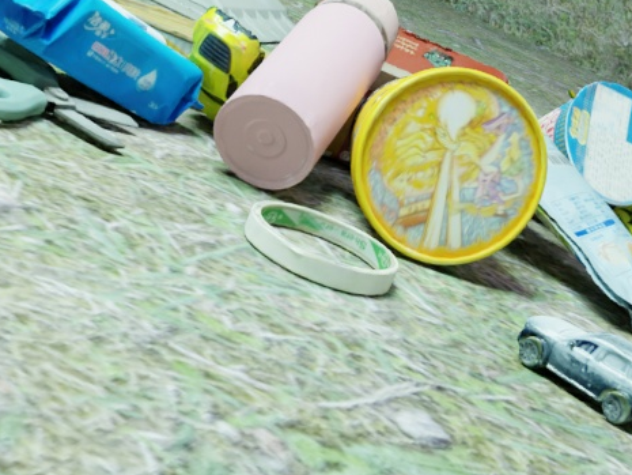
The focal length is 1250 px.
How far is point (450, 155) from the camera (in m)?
0.737
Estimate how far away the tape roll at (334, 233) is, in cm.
67.2
